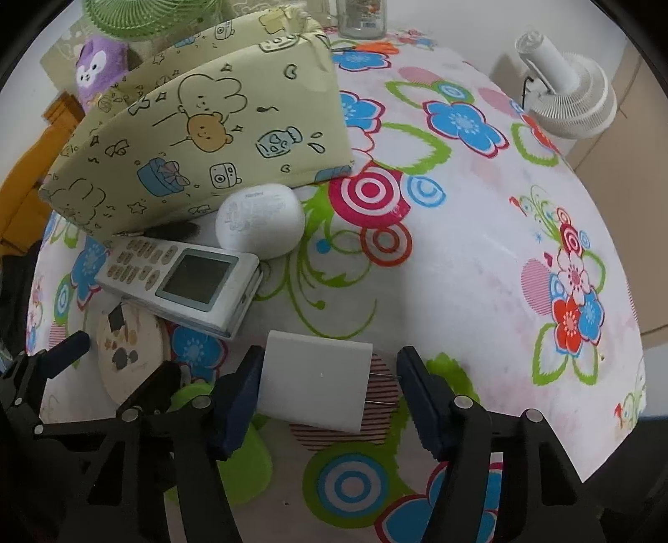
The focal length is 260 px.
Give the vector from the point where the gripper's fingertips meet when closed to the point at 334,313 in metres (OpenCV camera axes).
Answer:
(0.000, -0.022, 0.003)

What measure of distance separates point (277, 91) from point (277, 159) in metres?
0.04

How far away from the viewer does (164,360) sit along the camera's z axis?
0.12 meters

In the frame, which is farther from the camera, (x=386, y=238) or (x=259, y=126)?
(x=386, y=238)

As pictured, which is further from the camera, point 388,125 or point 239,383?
point 388,125

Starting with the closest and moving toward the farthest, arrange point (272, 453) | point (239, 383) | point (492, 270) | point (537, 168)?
1. point (239, 383)
2. point (272, 453)
3. point (492, 270)
4. point (537, 168)

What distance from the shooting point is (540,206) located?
0.14 metres

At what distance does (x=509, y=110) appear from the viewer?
0.18m

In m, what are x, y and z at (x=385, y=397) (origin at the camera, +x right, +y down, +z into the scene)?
(0.026, 0.055, 0.116)

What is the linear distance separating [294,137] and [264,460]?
16.2 centimetres

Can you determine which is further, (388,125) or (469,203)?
(388,125)

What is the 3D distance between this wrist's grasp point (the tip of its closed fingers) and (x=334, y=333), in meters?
0.01

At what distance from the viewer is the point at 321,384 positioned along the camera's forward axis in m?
0.10

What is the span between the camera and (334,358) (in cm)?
10.1

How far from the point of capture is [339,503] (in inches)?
3.89

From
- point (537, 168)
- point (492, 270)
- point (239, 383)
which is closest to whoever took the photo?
point (239, 383)

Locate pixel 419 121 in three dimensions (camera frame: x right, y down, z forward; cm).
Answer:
(7.3, -13.8, 17.5)

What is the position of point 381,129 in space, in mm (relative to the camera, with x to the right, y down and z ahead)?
(39, -124, 174)

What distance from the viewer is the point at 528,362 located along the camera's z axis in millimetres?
112

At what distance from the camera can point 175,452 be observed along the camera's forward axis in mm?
48

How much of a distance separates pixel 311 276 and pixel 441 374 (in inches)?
3.38

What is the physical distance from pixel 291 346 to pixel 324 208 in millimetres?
88

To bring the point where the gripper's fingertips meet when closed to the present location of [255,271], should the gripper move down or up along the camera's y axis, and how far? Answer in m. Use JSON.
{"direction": "up", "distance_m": 0.044}

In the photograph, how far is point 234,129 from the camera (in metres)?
0.10

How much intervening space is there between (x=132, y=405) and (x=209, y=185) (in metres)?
0.13

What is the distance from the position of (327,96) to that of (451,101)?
182mm

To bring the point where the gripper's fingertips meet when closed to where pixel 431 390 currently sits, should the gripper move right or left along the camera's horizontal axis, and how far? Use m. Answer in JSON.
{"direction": "right", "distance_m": 0.034}
